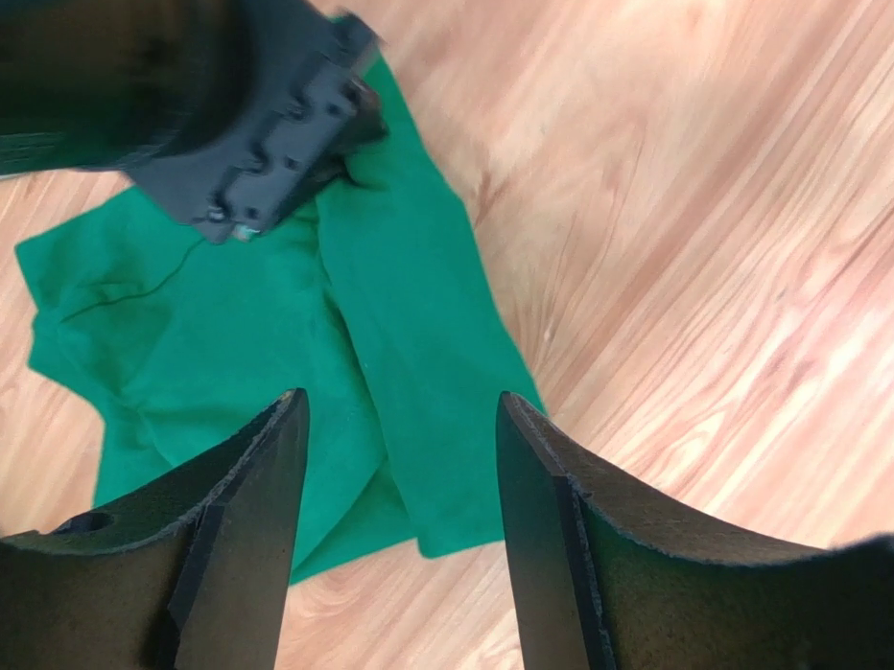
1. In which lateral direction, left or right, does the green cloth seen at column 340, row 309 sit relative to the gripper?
Left.
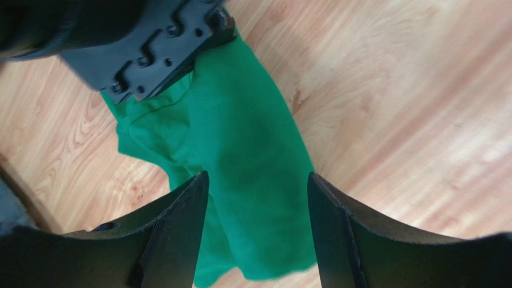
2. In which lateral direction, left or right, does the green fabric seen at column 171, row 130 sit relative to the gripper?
Left.
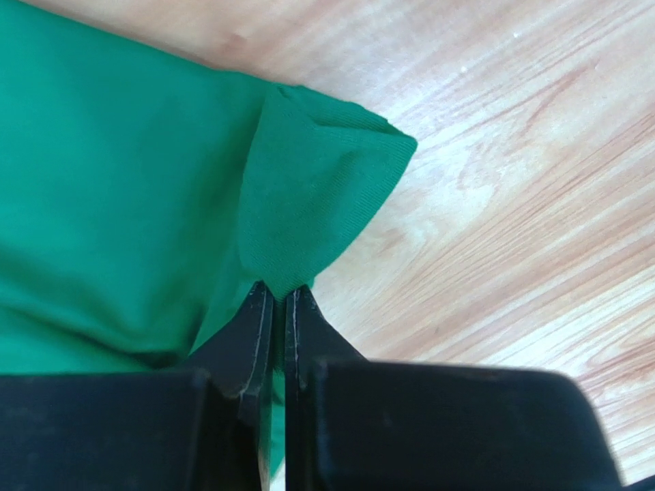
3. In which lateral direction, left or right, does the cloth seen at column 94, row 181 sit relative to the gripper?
Left.
